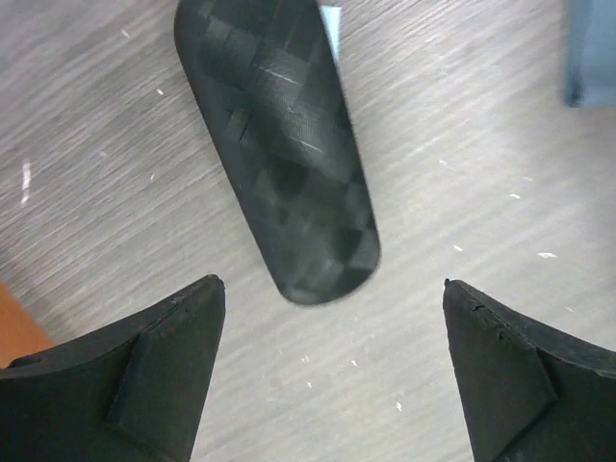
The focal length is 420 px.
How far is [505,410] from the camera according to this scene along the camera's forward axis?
9.1 centimetres

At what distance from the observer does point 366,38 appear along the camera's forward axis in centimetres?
19.4

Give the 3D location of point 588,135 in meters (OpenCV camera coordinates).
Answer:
(0.156, -0.053, 0.219)

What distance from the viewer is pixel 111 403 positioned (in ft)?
0.256

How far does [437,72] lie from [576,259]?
15.4 centimetres

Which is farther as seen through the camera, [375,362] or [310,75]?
[375,362]

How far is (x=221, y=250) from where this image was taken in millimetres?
237

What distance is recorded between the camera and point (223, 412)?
0.956ft

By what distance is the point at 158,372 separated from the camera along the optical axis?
0.097 meters

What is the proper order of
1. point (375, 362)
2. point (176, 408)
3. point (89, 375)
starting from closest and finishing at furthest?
1. point (89, 375)
2. point (176, 408)
3. point (375, 362)

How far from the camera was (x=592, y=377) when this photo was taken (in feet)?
0.192

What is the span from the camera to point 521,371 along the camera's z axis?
8.2cm

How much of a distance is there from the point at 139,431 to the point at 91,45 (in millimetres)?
171

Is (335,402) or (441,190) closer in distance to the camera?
(441,190)

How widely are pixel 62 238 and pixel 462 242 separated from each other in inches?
8.77

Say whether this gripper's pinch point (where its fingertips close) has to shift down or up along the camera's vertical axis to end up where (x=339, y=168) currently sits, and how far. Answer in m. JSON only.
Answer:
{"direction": "up", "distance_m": 0.047}

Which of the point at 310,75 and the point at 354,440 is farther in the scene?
the point at 354,440

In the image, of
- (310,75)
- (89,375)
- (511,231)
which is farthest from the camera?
(511,231)

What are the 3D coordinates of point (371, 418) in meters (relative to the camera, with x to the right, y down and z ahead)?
(0.047, 0.139, 0.304)

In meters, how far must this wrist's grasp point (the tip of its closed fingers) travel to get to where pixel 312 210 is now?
0.053

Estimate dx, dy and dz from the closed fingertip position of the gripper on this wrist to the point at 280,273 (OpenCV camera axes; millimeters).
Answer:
(-23, 3, 64)

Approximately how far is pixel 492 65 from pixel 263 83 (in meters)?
0.117

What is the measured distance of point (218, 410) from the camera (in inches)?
11.42

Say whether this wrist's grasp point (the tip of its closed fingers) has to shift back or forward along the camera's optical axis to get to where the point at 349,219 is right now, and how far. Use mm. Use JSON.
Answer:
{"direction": "forward", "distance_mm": 50}

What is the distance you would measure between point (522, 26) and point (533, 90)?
0.033 m

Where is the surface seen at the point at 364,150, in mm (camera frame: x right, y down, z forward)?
(30, -42, 217)

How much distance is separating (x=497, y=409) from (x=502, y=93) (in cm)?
16.9
